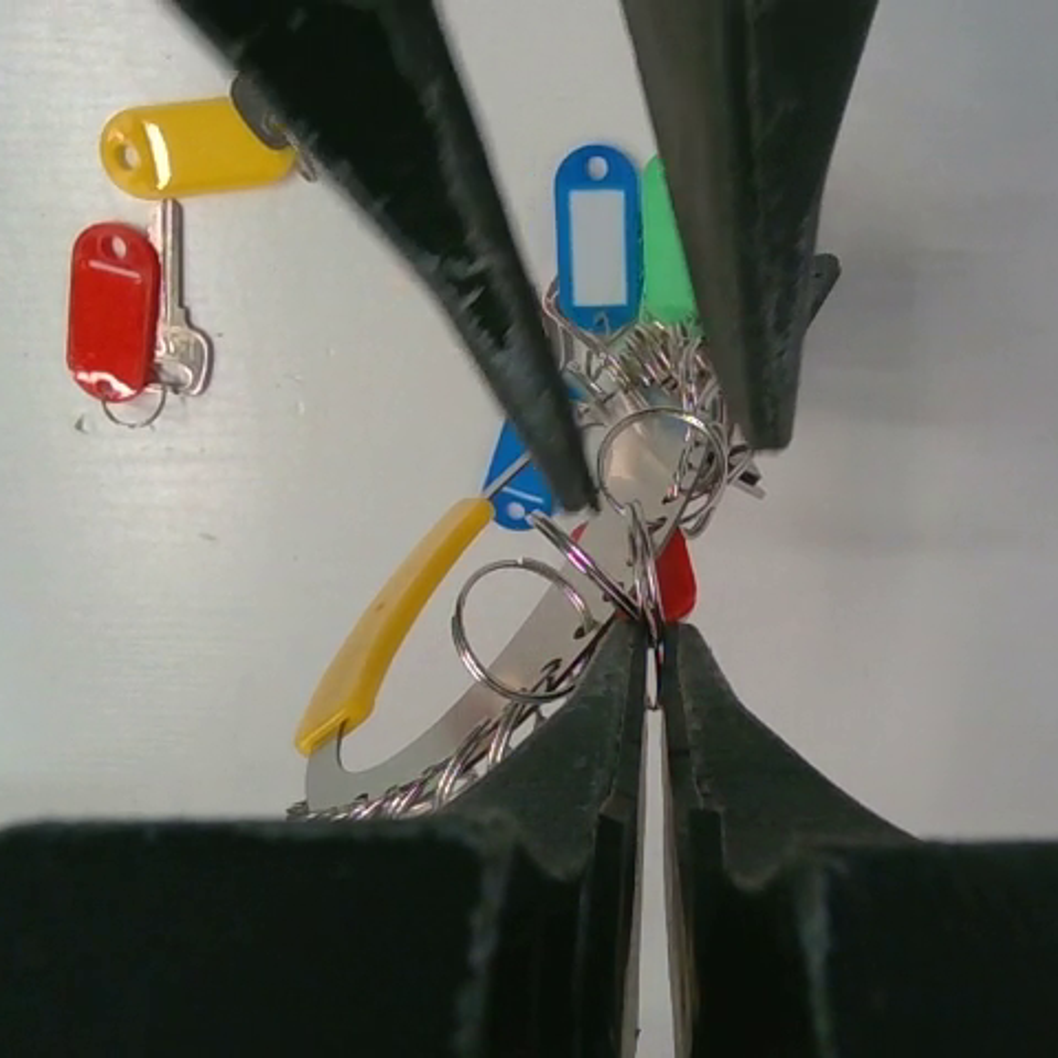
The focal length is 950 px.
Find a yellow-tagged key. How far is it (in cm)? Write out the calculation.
Pixel: (179, 148)
Opposite edges: (102, 159), (259, 139)
Apparent size = sqrt((259 - 102)**2 + (159 - 139)**2) = 158 px
Real size ~ 4.1 cm
Distance = focal length * real size / apparent size = 950 * 4.1 / 158 = 24.7 cm
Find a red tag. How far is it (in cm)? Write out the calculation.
Pixel: (115, 254)
Opposite edges: (108, 399), (118, 223)
Apparent size = sqrt((118 - 108)**2 + (399 - 223)**2) = 176 px
Real size ~ 4.8 cm
Distance = focal length * real size / apparent size = 950 * 4.8 / 176 = 25.9 cm
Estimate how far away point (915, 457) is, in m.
0.293
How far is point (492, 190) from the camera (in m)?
0.081
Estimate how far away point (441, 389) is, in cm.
27.4
